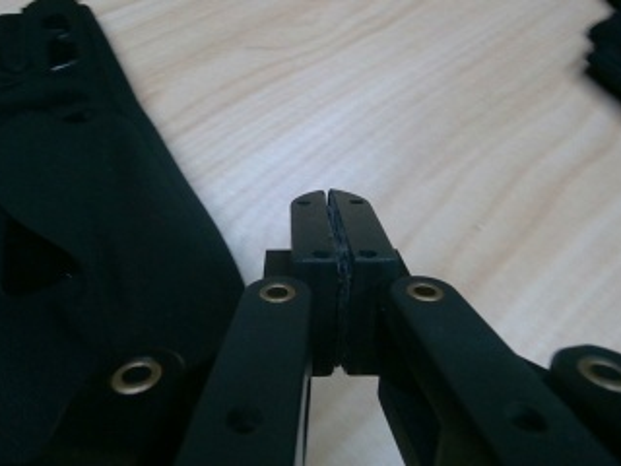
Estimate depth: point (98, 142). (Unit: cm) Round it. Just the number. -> 16
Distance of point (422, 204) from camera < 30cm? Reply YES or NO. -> YES
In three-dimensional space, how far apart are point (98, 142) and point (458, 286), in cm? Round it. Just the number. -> 14
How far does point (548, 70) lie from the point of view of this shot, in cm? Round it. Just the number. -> 19
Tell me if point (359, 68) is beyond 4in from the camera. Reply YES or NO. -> YES
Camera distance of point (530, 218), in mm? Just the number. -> 161
